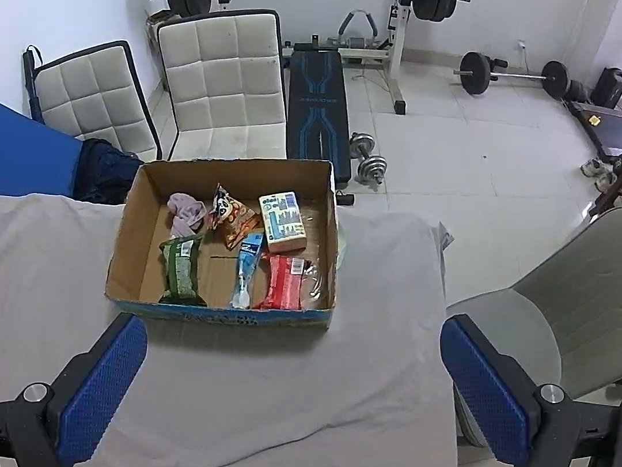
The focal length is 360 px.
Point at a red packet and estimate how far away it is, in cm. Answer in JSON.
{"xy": [285, 282], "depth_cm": 55.0}
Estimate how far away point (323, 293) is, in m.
0.57
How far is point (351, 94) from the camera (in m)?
2.03
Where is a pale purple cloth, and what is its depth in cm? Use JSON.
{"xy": [187, 211], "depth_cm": 61.0}
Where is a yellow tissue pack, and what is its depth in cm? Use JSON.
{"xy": [284, 221], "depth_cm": 58.9}
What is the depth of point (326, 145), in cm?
160.9
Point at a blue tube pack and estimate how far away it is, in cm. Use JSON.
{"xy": [246, 270], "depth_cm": 57.8}
